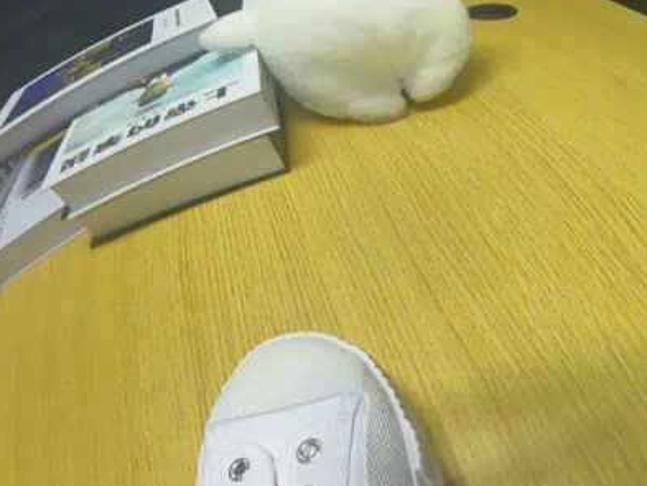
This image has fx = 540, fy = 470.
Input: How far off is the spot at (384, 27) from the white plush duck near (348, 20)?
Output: approx. 0.023 m
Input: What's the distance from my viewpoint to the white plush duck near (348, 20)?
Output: approx. 0.331 m
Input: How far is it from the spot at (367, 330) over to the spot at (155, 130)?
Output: approx. 0.208 m
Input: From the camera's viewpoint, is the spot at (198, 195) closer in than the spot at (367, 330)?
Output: no
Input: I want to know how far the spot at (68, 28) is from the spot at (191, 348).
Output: approx. 0.615 m
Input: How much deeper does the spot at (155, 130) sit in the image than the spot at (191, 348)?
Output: approx. 0.053 m
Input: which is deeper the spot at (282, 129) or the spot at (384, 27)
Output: the spot at (282, 129)
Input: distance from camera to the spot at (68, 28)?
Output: approx. 0.634 m
